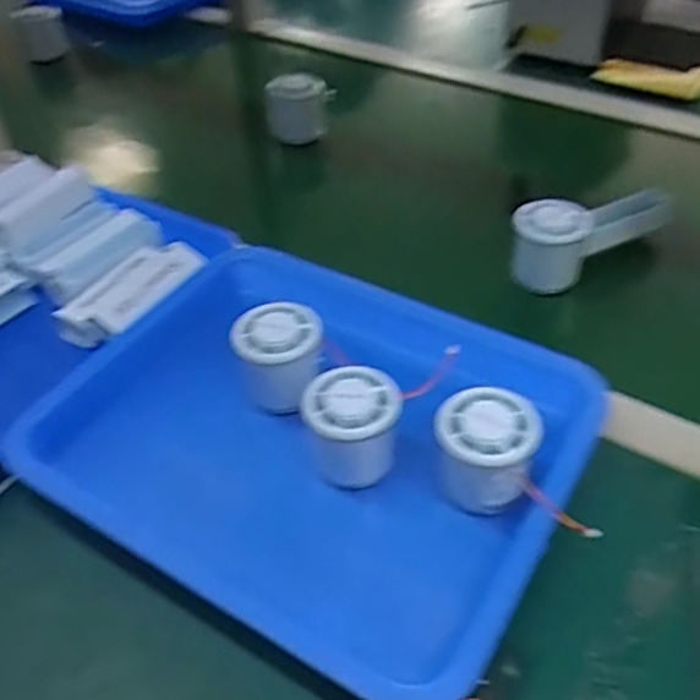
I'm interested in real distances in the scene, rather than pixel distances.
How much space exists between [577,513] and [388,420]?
121mm

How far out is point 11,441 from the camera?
0.474m

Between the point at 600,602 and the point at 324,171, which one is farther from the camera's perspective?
the point at 324,171

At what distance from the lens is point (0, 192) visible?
2.158 ft

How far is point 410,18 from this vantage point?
56.95 inches

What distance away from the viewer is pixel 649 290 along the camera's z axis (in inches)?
25.54

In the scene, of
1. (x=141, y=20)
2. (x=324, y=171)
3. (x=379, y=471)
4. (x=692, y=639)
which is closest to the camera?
(x=692, y=639)

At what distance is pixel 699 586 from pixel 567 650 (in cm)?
9.2

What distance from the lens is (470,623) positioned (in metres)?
0.385

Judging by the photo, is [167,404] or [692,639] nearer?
[692,639]

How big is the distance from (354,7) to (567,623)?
1.209m

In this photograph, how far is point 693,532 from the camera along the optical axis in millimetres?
438

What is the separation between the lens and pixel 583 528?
0.419m

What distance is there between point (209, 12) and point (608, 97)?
0.692 m

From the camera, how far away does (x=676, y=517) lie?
44.3 cm

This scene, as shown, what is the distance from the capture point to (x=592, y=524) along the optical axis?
16.85 inches

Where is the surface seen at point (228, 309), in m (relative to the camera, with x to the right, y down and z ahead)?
(-0.096, -0.032, 0.582)

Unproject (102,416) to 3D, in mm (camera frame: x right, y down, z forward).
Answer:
(-178, 48, 529)

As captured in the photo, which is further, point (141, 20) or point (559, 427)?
point (141, 20)

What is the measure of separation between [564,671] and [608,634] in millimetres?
34

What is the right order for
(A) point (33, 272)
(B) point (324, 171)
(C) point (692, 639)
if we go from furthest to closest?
1. (B) point (324, 171)
2. (A) point (33, 272)
3. (C) point (692, 639)

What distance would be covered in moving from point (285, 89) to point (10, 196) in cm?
30.5

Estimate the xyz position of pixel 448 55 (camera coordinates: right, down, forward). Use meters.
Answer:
(0.142, -0.423, 1.057)
